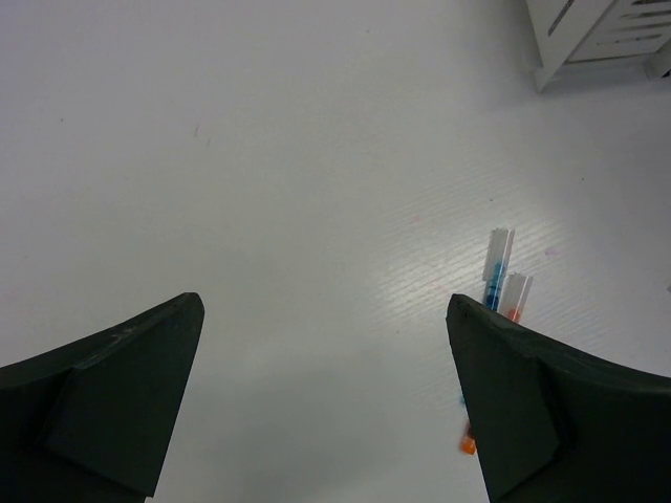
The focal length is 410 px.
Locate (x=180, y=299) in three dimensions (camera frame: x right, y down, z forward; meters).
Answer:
(-0.053, 0.014, 0.137)

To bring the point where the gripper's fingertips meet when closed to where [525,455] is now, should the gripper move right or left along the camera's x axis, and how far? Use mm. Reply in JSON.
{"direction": "right", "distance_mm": 46}

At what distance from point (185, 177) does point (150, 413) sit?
27.7cm

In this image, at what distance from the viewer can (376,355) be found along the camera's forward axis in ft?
1.034

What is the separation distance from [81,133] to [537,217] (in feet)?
1.318

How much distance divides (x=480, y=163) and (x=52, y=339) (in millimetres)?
379

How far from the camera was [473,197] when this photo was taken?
338mm

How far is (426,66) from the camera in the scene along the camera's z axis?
0.364m

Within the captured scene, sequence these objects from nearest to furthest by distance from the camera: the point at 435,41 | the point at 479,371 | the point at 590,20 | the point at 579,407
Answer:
the point at 579,407, the point at 479,371, the point at 590,20, the point at 435,41

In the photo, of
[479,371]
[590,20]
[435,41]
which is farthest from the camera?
[435,41]

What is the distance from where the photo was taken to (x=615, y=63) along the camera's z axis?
352 mm

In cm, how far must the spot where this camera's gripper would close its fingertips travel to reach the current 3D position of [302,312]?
17.8

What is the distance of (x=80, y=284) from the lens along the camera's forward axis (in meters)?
0.335

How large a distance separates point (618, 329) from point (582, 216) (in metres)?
0.093

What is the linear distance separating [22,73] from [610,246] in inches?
21.29

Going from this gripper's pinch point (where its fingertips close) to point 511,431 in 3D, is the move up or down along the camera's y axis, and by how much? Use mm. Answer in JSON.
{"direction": "down", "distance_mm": 25}

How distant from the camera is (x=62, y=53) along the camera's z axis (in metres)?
0.380

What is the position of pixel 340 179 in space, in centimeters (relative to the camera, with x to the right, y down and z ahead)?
(0.2, -6.5, 34.5)

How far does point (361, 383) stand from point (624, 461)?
260 mm

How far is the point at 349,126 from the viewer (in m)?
0.355

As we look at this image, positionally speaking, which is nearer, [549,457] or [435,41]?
[549,457]

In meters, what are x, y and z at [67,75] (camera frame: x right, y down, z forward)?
(-0.251, -0.168, 0.376)

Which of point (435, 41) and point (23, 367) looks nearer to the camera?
point (23, 367)

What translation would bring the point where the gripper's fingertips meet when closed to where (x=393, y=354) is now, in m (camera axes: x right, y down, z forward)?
(0.048, 0.059, 0.165)

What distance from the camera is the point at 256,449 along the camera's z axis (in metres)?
0.304

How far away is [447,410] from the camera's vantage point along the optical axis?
305 mm

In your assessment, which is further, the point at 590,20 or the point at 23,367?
the point at 590,20
